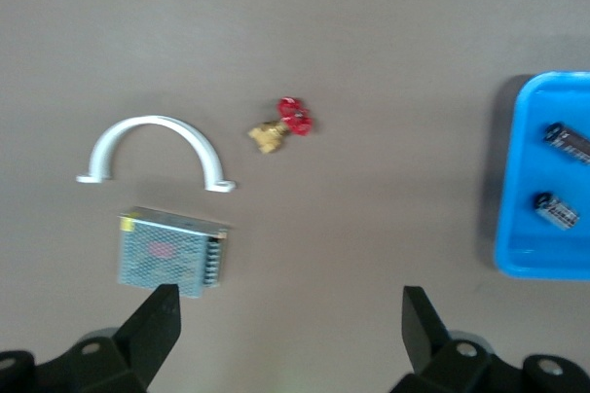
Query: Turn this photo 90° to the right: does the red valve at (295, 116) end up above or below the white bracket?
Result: below
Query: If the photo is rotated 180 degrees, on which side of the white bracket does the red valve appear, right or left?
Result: left
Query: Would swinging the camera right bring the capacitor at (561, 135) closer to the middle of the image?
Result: yes
